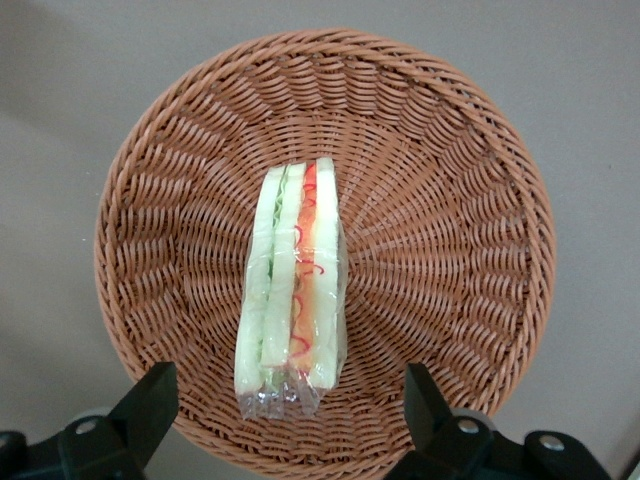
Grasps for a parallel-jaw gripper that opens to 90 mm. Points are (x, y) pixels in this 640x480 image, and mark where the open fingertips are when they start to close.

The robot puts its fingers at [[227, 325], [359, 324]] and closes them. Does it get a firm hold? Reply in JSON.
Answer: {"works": true}

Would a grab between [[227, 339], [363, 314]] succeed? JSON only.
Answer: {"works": true}

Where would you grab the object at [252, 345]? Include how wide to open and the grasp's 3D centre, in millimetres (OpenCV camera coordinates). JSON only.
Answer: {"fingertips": [[226, 337], [356, 304]], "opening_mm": 71, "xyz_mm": [-17, 40, 202]}

